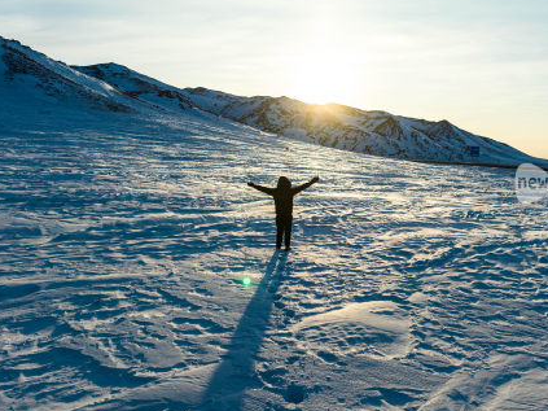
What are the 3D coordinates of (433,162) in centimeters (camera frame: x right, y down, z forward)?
(1553, -422, 4458)

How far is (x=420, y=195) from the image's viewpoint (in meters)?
20.1

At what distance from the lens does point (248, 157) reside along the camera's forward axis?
30514 mm

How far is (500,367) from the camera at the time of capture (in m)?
5.48

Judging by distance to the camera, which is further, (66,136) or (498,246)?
(66,136)

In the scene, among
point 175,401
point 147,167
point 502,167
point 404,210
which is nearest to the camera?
point 175,401

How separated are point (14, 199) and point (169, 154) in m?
14.5

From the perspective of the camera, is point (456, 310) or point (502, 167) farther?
point (502, 167)

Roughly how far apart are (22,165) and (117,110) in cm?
3244

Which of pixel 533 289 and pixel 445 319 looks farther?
pixel 533 289

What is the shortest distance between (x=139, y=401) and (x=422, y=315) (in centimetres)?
418

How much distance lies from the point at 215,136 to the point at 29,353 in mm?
37556

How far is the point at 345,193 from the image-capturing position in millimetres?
19235

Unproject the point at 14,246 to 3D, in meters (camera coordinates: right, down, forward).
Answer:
(-5.10, 0.80, 9.31)

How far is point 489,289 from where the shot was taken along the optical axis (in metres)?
8.05

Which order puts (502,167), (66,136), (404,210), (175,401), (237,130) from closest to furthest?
(175,401)
(404,210)
(66,136)
(502,167)
(237,130)

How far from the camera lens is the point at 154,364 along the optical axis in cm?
529

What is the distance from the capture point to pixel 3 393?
184 inches

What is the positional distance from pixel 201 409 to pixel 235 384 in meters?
0.53

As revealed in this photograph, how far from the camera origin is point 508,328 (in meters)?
6.52

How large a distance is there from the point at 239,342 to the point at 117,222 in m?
7.05

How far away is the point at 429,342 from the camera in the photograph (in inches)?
238

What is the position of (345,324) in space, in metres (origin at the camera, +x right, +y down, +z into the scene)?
(1.00, 1.65, 6.52)
